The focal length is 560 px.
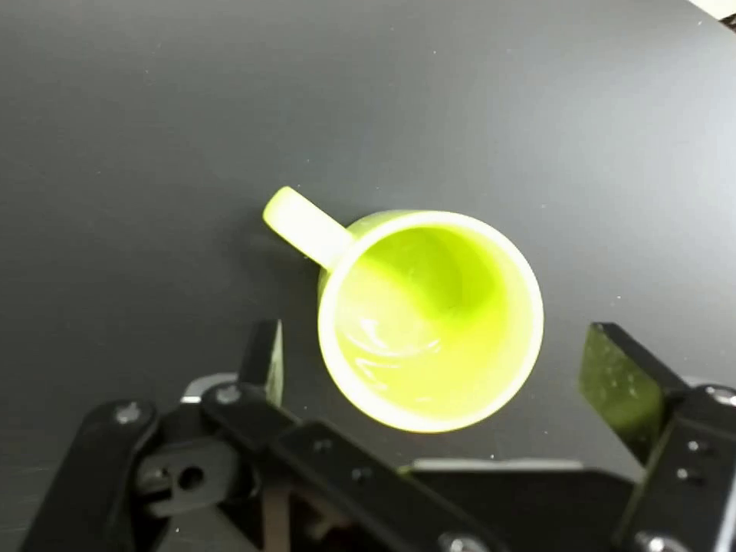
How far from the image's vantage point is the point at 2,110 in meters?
0.277

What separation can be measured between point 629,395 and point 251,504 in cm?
9.3

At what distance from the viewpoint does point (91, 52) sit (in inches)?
10.92

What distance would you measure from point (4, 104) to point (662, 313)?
0.371m

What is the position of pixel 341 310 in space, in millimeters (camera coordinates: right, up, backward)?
(-15, -19, -307)

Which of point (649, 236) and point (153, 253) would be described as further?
point (649, 236)

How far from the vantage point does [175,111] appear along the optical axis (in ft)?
0.937

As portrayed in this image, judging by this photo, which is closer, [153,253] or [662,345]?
[153,253]

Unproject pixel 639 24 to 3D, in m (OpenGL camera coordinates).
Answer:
(0.140, 0.131, -0.303)

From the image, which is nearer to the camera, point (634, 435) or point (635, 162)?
point (634, 435)

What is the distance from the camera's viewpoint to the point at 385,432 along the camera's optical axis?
0.323 m

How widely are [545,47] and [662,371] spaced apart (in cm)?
22.0

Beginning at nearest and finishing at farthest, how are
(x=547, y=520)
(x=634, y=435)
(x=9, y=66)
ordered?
1. (x=547, y=520)
2. (x=634, y=435)
3. (x=9, y=66)

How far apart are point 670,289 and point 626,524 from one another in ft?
0.937

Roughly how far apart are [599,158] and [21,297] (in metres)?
0.320

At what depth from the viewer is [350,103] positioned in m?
0.294

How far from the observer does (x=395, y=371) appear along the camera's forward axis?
300mm

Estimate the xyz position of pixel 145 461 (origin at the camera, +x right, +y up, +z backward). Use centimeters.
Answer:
(-3.9, -3.3, -9.7)

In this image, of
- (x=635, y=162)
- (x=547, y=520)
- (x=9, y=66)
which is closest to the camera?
(x=547, y=520)

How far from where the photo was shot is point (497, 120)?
303 mm

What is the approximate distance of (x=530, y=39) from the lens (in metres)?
0.298

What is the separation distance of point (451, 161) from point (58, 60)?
0.684ft

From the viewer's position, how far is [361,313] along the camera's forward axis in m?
0.309
